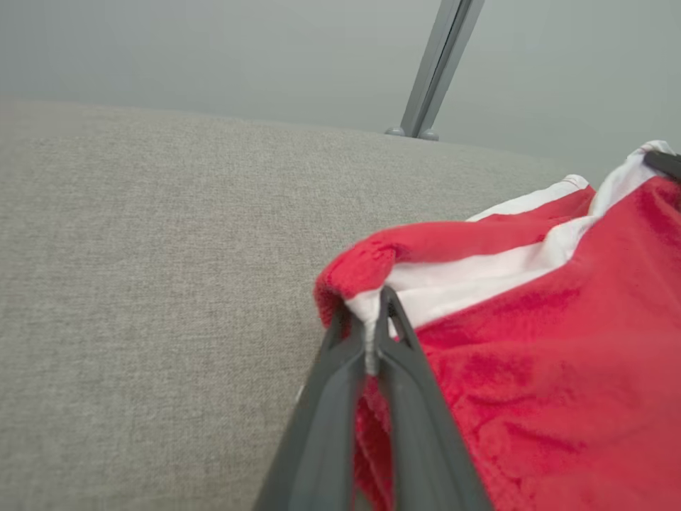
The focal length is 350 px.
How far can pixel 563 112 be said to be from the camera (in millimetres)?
641

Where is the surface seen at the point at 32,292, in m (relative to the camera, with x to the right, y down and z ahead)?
(-0.119, 0.015, 0.142)

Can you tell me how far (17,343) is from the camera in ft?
0.417

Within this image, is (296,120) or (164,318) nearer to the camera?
(164,318)

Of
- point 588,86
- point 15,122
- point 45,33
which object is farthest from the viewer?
point 588,86

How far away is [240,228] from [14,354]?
99mm

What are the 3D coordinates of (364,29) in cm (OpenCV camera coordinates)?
(3.4, -32.0, 49.8)

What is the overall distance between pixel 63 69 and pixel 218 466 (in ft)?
1.890

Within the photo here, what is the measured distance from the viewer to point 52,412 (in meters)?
0.113

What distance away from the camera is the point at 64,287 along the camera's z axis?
0.146 m

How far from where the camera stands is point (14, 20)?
16.99 inches

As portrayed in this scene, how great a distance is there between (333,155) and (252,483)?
0.711 ft

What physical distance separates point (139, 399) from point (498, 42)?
25.88 inches

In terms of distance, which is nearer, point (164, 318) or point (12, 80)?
point (164, 318)

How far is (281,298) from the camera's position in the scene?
0.519 ft

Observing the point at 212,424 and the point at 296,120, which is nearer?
the point at 212,424

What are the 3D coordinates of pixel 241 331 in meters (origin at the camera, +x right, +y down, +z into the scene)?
(-0.040, 0.031, 0.144)

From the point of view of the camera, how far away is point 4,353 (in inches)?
4.88

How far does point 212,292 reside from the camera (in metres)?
0.155

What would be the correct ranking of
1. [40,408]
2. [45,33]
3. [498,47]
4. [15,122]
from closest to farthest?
[40,408] → [15,122] → [45,33] → [498,47]

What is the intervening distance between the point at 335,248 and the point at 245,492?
115mm

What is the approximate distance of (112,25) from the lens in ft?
1.491

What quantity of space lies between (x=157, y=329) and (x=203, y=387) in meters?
0.031
